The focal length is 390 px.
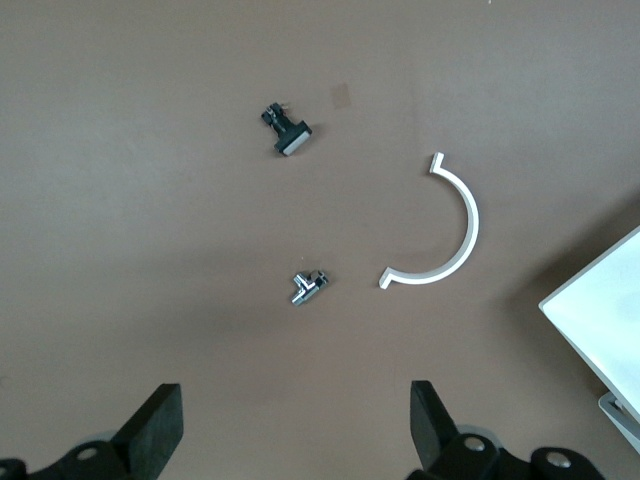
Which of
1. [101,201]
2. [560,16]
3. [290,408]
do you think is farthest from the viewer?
[290,408]

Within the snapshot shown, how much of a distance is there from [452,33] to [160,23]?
14.89 inches

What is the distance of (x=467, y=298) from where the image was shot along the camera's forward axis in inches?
21.52

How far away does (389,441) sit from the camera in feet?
1.951

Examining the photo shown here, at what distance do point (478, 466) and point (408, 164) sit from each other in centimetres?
45.9

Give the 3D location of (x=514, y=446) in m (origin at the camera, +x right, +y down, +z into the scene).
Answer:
(0.291, 0.307, 0.584)

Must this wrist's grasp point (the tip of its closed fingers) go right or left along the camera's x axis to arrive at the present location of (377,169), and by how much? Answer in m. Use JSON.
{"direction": "right", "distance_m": 0.083}

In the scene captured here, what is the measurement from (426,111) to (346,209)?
0.541 ft

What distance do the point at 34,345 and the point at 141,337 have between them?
177mm

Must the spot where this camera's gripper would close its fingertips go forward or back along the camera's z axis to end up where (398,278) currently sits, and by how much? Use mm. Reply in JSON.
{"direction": "forward", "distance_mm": 364}

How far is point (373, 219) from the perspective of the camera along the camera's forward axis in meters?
0.534

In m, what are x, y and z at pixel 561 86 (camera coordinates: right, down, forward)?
(0.303, -0.201, 0.489)

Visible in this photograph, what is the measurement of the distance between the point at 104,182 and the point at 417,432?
21.94 inches

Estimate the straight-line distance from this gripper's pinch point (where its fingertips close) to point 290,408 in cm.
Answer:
47.3

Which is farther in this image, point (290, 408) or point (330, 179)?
point (290, 408)

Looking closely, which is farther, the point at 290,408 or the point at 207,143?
the point at 290,408

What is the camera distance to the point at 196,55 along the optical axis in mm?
509

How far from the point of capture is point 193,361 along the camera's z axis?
590 mm

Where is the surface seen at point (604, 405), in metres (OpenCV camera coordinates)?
(0.402, 0.230, 0.548)

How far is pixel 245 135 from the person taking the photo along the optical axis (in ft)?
1.719

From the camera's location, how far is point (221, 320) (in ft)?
1.887

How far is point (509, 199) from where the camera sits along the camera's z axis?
20.42 inches

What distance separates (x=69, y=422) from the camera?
0.624 m

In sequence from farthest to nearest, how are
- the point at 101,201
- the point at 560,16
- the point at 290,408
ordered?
the point at 290,408
the point at 101,201
the point at 560,16

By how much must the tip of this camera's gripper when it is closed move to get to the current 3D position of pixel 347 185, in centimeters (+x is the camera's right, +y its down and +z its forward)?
(4.3, -14.2, 36.4)

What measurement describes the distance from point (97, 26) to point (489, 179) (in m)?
0.560
